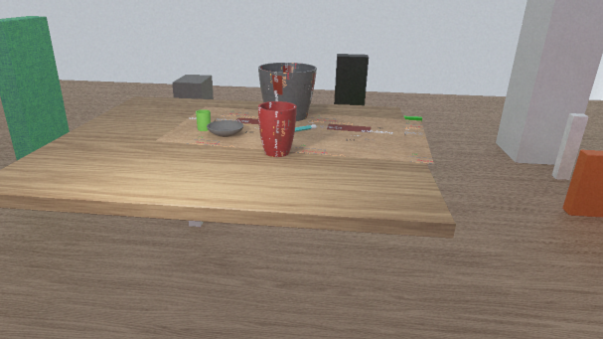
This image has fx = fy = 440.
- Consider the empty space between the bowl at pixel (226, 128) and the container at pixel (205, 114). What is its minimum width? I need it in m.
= 0.012
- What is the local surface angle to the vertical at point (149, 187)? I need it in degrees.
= 90
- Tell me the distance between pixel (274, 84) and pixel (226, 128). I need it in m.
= 0.169
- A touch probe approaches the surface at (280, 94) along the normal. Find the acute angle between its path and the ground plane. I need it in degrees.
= 9
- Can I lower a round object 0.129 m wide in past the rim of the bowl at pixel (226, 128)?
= No
